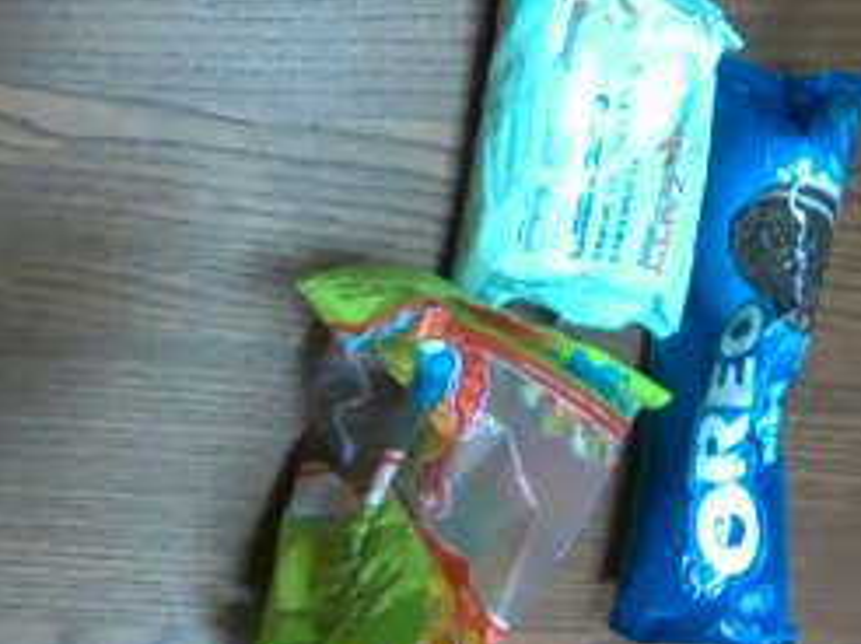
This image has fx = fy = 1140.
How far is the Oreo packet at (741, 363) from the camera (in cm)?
35.9
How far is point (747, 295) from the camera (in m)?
0.35
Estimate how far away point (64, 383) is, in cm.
34.3
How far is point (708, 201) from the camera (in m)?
0.35
